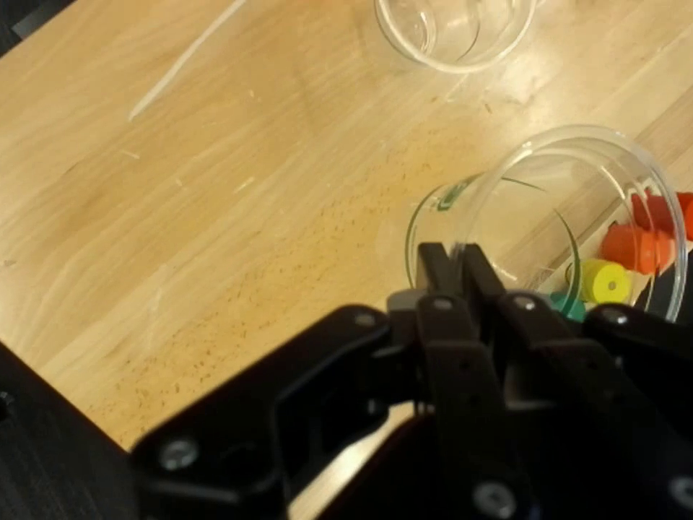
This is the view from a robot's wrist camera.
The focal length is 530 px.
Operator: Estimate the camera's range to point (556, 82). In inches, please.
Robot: I'd estimate 16.8 inches.
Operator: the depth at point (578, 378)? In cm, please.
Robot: Roughly 9.1 centimeters.
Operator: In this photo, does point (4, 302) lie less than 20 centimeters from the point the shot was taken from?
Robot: nope
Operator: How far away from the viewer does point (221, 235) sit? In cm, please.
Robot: About 39.1 centimeters.
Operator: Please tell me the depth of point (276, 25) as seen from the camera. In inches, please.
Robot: It's 15.3 inches away.
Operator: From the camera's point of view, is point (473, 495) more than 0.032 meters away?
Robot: yep
